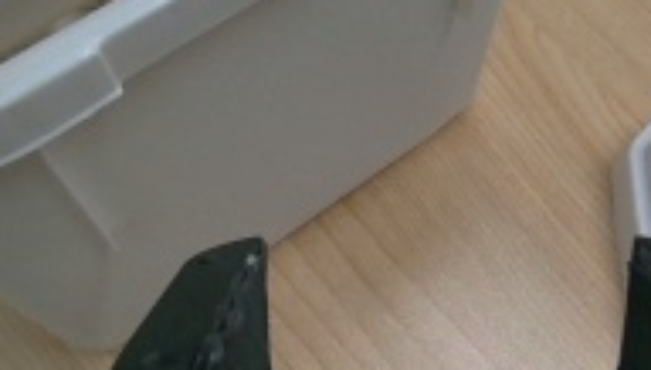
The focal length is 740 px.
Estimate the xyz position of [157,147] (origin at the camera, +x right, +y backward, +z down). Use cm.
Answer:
(-3.5, -16.0, -0.8)

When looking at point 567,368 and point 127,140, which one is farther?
point 567,368

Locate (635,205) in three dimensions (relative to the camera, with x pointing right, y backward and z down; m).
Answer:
(0.097, -0.223, 0.006)

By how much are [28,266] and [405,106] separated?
0.111 meters

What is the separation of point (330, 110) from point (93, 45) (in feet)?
0.258

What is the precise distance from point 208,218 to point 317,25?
65mm

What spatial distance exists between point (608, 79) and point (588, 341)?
0.332 feet

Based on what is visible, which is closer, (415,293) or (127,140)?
(127,140)

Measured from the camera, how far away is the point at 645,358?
8.9 cm

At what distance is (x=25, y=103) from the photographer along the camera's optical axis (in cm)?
12.0

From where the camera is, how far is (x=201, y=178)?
0.594ft

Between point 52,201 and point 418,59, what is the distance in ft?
0.332

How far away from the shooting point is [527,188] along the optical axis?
0.246 m

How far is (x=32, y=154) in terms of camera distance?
13.8 cm

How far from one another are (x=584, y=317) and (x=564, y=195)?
44 mm

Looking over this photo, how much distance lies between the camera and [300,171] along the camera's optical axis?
21.1 cm

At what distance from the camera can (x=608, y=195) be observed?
243mm

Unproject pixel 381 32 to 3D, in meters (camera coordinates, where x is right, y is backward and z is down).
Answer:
(0.014, -0.179, -0.036)

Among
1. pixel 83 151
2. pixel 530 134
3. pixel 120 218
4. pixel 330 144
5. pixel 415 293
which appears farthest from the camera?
pixel 530 134

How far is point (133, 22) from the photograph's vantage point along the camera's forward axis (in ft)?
0.415

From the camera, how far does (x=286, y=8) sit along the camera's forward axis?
149 mm

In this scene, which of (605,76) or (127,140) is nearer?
(127,140)

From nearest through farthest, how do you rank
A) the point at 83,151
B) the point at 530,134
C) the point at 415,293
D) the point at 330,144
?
the point at 83,151
the point at 330,144
the point at 415,293
the point at 530,134
